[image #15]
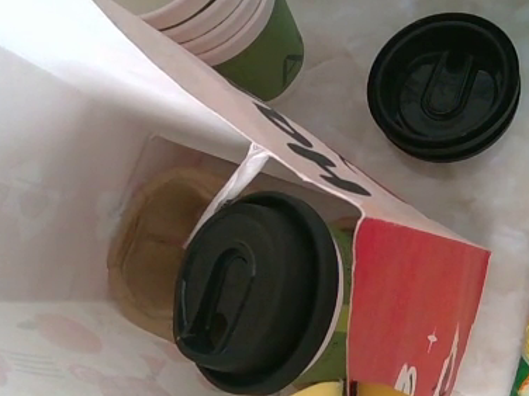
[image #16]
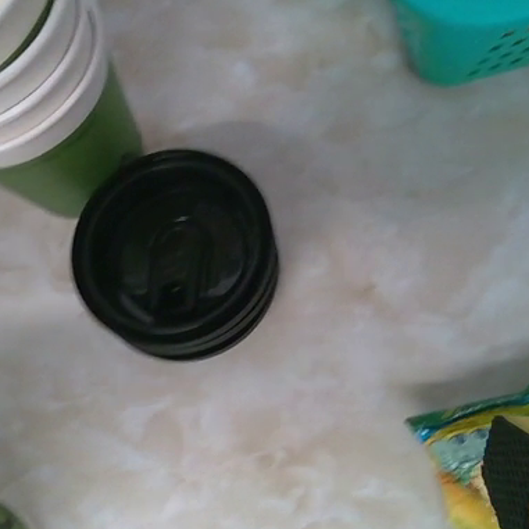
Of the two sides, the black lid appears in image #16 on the left.
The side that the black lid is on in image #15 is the right.
